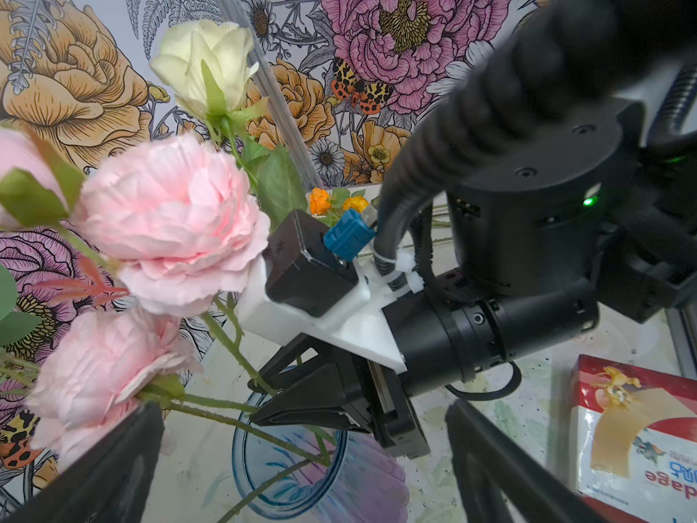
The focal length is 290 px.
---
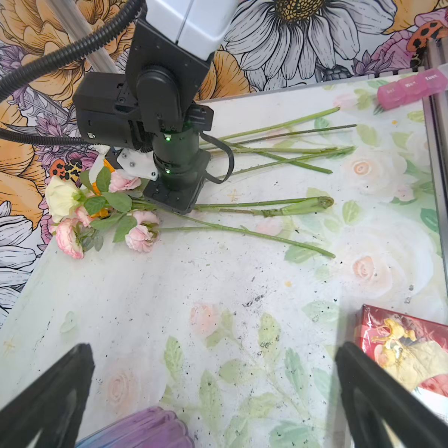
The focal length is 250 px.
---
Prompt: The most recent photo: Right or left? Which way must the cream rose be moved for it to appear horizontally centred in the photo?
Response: left

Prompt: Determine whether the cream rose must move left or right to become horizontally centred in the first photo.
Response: right

